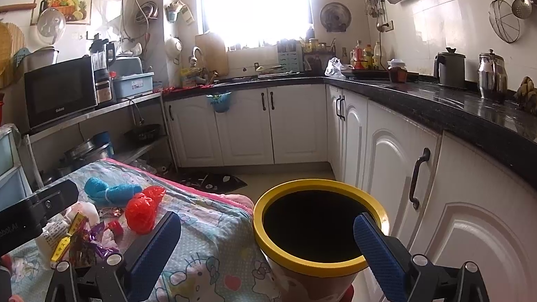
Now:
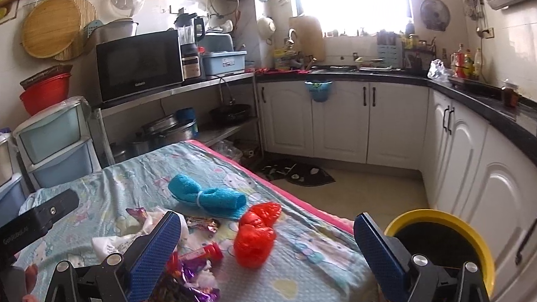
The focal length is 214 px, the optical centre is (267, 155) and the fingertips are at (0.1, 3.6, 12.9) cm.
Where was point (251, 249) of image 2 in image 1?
[136, 214]
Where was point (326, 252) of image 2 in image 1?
[200, 216]
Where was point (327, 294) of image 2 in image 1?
[199, 245]
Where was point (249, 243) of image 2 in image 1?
[134, 209]
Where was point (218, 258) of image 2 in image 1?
[119, 231]
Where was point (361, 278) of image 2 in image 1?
[228, 232]
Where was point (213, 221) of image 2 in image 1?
[117, 209]
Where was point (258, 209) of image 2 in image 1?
[146, 191]
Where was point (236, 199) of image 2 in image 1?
[132, 189]
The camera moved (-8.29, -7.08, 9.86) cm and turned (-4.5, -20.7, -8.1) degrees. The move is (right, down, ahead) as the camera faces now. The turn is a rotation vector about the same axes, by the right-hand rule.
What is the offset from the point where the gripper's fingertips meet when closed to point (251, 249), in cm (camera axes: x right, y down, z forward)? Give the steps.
Match in image 1: (136, 214)
Lens distortion: noticeable, but triangulation still works here
Corrected for the turn = (136, 214) rotated by (4.5, 20.7, 8.1) degrees = (223, 178)
Parallax in y = 178 - 249 = -71 px
Pixels from centre = 178 - 155 = 23 px
Depth = (focal length * move down - pixels from centre * move ahead) / parallax = (214 * (-7.08) - 23 * 9.86) / (-71) = (-1515.12 - 226.78) / (-71) = -1741.9 / (-71) = 24.5 cm
Right of the camera: about -2.0 cm
Down from the camera: about 11.6 cm
Offset = (right, down, depth) - fingertips = (-2.0, 11.6, 24.5) - (0.1, 3.6, 12.9) = (-2.1, 8.0, 11.6) cm
Would closing now pinch that exact spot? no
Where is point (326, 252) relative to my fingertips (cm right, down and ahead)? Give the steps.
Match in image 1: (200, 216)
Lens distortion: too large to triangulate
Depth: about 28.0 cm
Right of the camera: about 8.5 cm
Down from the camera: about 14.0 cm
Offset = (right, down, depth) - fingertips = (8.5, 14.0, 28.0) - (0.1, 3.6, 12.9) = (8.4, 10.4, 15.1) cm
Would closing now pinch that exact spot? no
